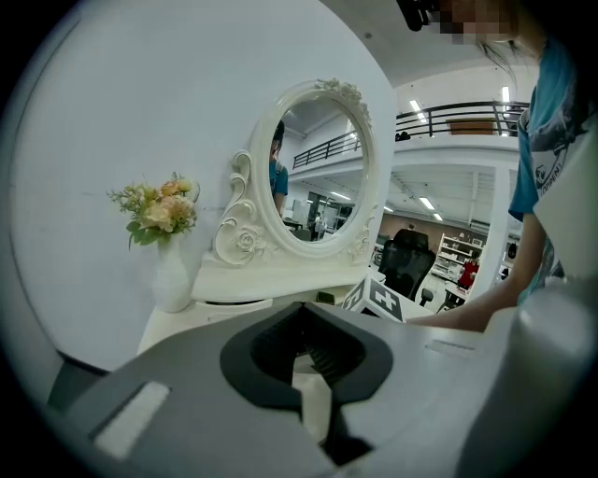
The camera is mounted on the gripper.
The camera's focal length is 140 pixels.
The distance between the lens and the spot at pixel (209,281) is 0.30 m.
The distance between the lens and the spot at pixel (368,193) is 0.60 m.
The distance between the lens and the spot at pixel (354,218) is 0.60 m.
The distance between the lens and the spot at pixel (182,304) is 0.27 m.
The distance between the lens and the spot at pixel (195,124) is 0.27 m.
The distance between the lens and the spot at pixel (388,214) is 4.71 m.
